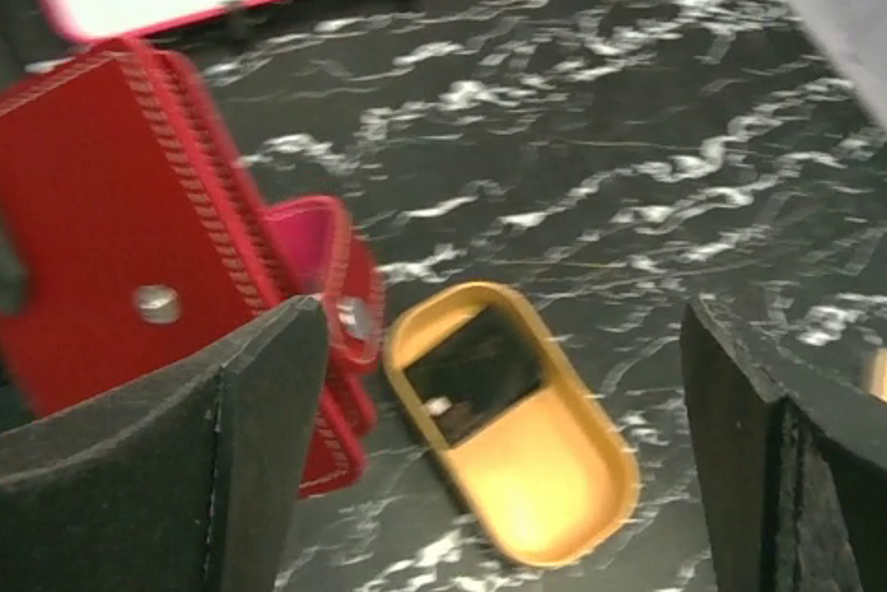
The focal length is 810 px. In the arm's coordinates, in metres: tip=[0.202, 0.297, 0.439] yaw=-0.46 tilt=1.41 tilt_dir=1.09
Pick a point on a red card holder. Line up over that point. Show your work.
Red card holder: at (120, 191)
Where the gripper would land: (418, 585)
Offset right in the picture ~ -0.077 m
Offset up in the picture ~ 0.029 m
Picture right, in the arm's axes = (cos(yaw), sin(yaw)) = (cos(-0.46), sin(-0.46)) = (0.896, -0.444)
Picture up, in the arm's axes = (-sin(yaw), cos(yaw)) = (0.444, 0.896)
Move = offset right * picture right + offset up * picture up = -0.077 * (0.896, -0.444) + 0.029 * (0.444, 0.896) = (-0.056, 0.060) m
Goal = tip + move = (0.202, 0.297) + (-0.056, 0.060) = (0.146, 0.357) m
Distance to move = sqrt((-0.056)**2 + 0.060**2) = 0.082 m
Lined up to begin with (within 0.02 m)? 0.082 >= 0.02, so no
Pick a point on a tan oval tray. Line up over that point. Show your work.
Tan oval tray: at (544, 471)
Where the gripper would land: (418, 585)
Offset right in the picture ~ 0.080 m
Offset up in the picture ~ 0.071 m
Picture right, in the arm's axes = (cos(yaw), sin(yaw)) = (cos(-0.46), sin(-0.46)) = (0.896, -0.444)
Picture up, in the arm's axes = (-sin(yaw), cos(yaw)) = (0.444, 0.896)
Move = offset right * picture right + offset up * picture up = 0.080 * (0.896, -0.444) + 0.071 * (0.444, 0.896) = (0.103, 0.028) m
Goal = tip + move = (0.202, 0.297) + (0.103, 0.028) = (0.305, 0.325) m
Distance to move = sqrt(0.103**2 + 0.028**2) = 0.107 m
Lined up to begin with (within 0.02 m)? 0.107 >= 0.02, so no
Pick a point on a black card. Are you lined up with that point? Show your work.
Black card: at (473, 378)
Where the gripper would land: (418, 585)
Offset right in the picture ~ 0.027 m
Offset up in the picture ~ 0.125 m
Picture right, in the arm's axes = (cos(yaw), sin(yaw)) = (cos(-0.46), sin(-0.46)) = (0.896, -0.444)
Picture up, in the arm's axes = (-sin(yaw), cos(yaw)) = (0.444, 0.896)
Move = offset right * picture right + offset up * picture up = 0.027 * (0.896, -0.444) + 0.125 * (0.444, 0.896) = (0.080, 0.100) m
Goal = tip + move = (0.202, 0.297) + (0.080, 0.100) = (0.282, 0.397) m
Distance to move = sqrt(0.080**2 + 0.100**2) = 0.128 m
Lined up (within 0.02 m)? 0.128 >= 0.02, so no
